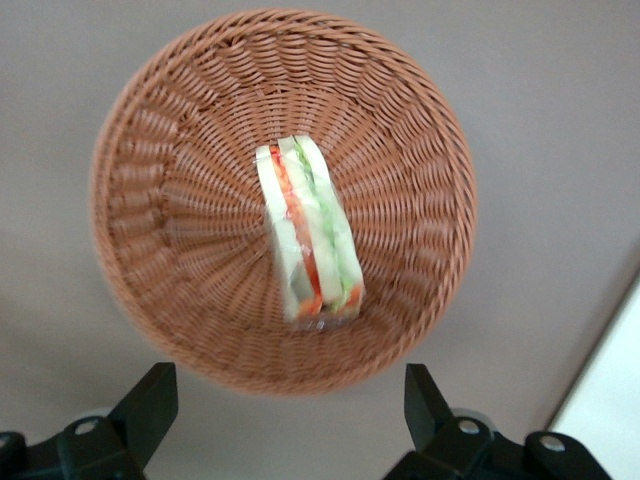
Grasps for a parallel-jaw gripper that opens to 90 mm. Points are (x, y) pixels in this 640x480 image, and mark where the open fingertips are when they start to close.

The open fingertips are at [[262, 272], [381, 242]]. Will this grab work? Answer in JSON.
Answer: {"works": true}

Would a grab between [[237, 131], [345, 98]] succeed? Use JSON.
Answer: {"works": false, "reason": "misses"}

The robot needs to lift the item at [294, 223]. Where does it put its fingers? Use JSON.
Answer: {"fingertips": [[257, 255], [376, 222]]}

